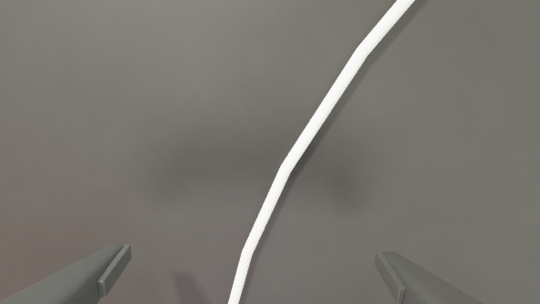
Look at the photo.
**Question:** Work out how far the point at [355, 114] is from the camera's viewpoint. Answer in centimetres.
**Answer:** 13.8 cm

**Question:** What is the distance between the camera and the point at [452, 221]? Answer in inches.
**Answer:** 6.1 in

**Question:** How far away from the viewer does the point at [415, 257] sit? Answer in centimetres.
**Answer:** 15.9 cm

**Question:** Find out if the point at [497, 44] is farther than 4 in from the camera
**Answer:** yes

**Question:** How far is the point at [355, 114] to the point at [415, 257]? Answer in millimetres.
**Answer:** 83 mm

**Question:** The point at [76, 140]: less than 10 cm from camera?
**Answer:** no

